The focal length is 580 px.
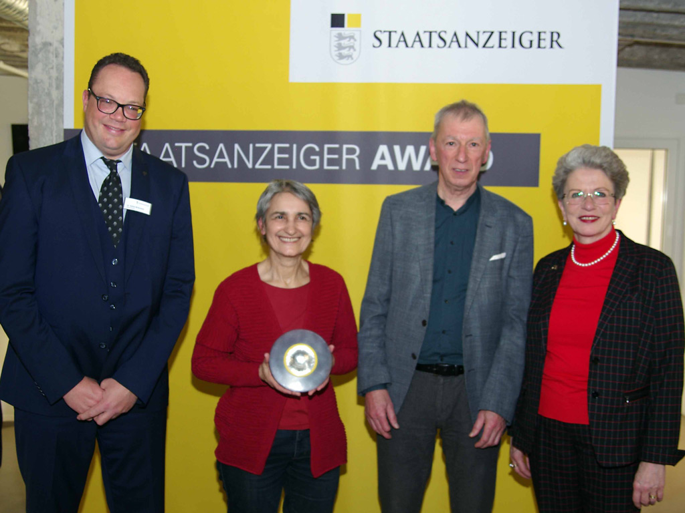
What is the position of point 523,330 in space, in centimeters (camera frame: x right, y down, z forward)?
(71, 29, 227)

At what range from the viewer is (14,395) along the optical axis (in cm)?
203

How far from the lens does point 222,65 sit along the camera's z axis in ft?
10.4

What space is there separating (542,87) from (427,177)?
0.77 metres

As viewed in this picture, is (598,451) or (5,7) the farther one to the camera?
(5,7)

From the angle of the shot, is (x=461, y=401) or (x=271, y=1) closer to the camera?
(x=461, y=401)

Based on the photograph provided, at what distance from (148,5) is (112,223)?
66.7 inches

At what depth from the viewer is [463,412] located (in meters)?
2.25

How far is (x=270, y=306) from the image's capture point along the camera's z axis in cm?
214

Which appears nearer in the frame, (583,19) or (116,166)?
(116,166)

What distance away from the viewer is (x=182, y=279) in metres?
2.23

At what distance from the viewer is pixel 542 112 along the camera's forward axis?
122 inches

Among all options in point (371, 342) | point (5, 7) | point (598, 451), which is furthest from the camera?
point (5, 7)

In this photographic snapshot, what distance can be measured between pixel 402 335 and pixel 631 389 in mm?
817

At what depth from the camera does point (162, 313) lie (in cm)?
217

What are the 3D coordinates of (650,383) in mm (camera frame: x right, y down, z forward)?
(1057, 435, 1996)

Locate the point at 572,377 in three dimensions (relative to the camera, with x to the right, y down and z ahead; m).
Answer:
(0.82, 0.43, 2.07)

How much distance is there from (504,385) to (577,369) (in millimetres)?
279

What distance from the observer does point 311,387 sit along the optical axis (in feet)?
6.46

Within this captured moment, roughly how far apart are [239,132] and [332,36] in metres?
0.72

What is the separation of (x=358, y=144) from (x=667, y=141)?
18.2ft

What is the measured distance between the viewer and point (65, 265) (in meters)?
1.99

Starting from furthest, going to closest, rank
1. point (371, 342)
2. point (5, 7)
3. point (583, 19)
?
1. point (5, 7)
2. point (583, 19)
3. point (371, 342)
